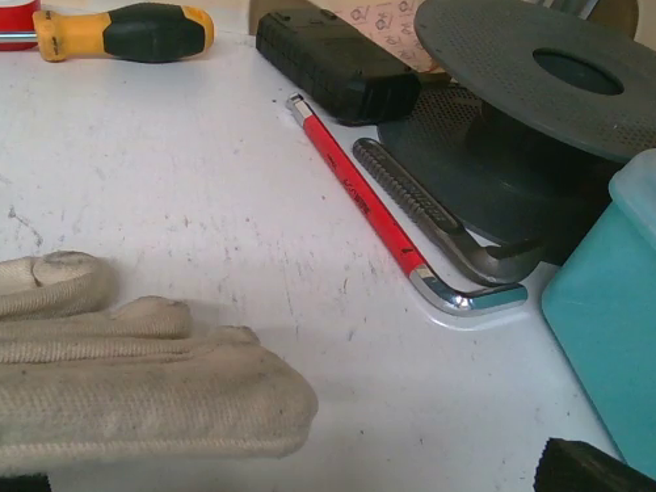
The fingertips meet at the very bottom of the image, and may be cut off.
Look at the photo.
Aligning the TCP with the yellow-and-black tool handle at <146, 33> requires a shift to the left.
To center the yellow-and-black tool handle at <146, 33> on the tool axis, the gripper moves 8.7 centimeters to the left and 7.7 centimeters up.
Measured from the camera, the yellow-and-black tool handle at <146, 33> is 30.9 centimeters away.
